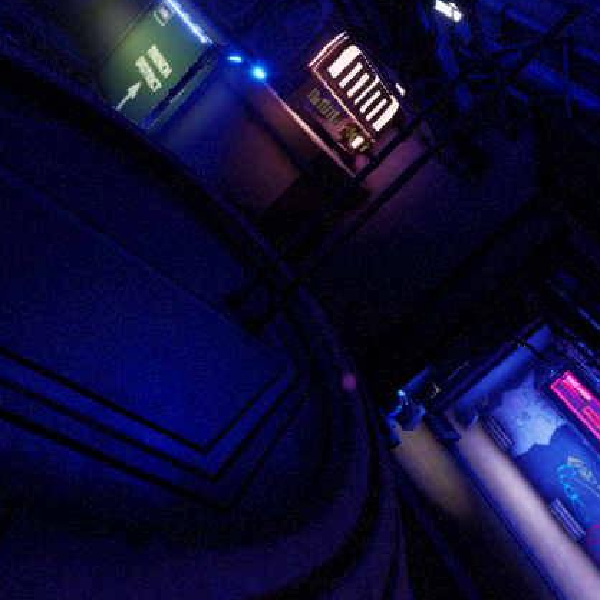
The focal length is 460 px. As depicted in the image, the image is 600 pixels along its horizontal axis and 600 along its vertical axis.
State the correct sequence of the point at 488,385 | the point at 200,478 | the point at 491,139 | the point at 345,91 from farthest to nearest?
the point at 488,385, the point at 491,139, the point at 345,91, the point at 200,478

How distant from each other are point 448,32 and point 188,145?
34.7ft

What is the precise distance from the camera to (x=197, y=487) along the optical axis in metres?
1.81

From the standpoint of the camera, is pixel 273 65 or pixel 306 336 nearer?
pixel 306 336

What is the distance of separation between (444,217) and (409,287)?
262 centimetres

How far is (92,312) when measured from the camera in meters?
2.07

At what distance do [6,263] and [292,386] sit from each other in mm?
1609

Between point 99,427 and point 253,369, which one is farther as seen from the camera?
point 253,369

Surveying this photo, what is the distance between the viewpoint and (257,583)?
1.51 meters

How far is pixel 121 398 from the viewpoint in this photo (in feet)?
6.06

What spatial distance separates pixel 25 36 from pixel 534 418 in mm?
35335

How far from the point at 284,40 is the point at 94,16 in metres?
13.4

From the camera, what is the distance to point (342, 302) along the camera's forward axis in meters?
16.2

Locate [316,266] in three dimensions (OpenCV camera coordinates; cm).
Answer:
(12, -22, 288)

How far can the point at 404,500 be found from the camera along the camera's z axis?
48.4 feet

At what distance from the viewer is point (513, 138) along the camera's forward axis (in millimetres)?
13752

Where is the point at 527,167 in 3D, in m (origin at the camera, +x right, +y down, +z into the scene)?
(7.20, -4.21, 13.38)

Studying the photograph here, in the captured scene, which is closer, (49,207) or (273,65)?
(49,207)

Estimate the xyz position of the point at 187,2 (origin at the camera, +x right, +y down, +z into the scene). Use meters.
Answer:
(-5.09, -13.72, 20.58)

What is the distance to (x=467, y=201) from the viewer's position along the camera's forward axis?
1430 cm

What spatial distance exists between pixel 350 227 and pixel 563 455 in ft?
107

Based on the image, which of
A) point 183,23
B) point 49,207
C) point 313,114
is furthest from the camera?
point 183,23

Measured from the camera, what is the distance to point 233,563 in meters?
1.49
